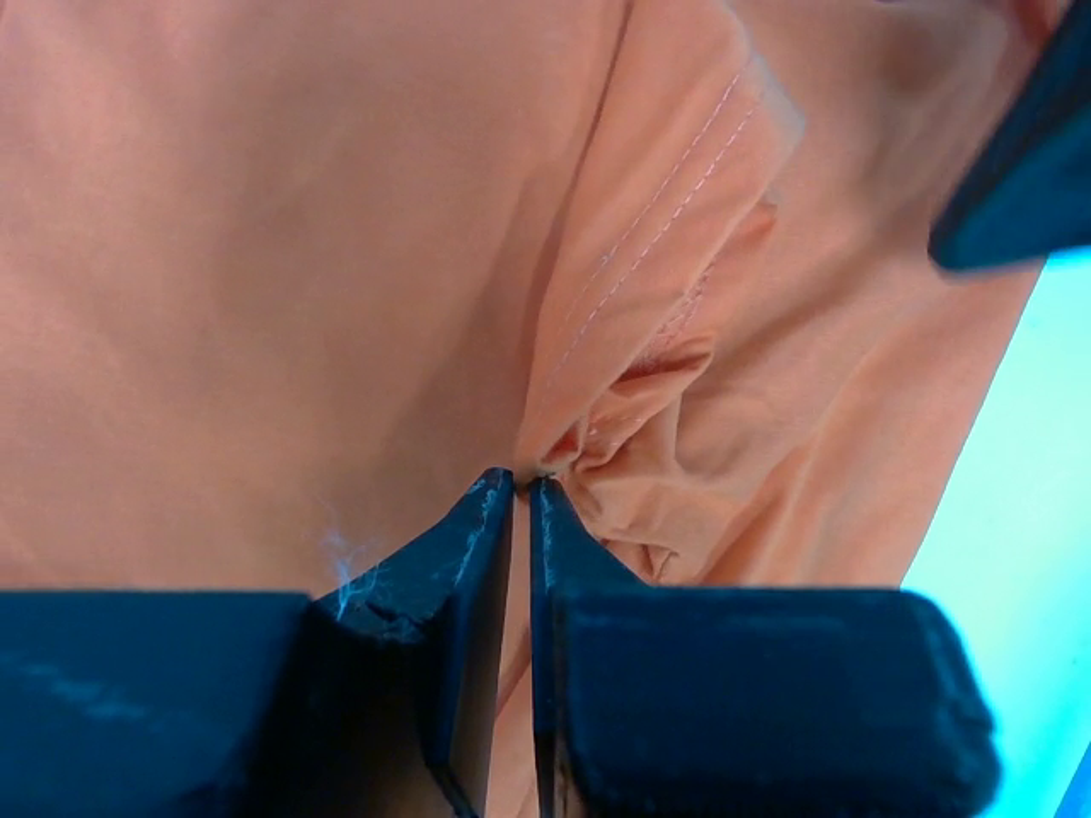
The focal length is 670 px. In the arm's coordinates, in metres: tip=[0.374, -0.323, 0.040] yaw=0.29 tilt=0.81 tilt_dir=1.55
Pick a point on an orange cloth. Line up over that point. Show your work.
Orange cloth: at (343, 256)
Where the gripper would land: (495, 471)
Error right in the image ≈ -0.036 m
Error up in the image ≈ 0.051 m
Image right, in the arm's axes = (cos(yaw), sin(yaw)) = (cos(0.29), sin(0.29)) = (0.958, 0.286)
Image up, in the arm's axes = (-sin(yaw), cos(yaw)) = (-0.286, 0.958)
Move = error right × image right + error up × image up = -0.036 × (0.958, 0.286) + 0.051 × (-0.286, 0.958) = (-0.049, 0.039) m
New position = tip + move = (0.374, -0.323) + (-0.049, 0.039) = (0.325, -0.284) m
Length of the move = √((-0.049)² + 0.039²) = 0.063 m
Lined up before the move (within 0.02 m)? 0.063 ≥ 0.02, so no
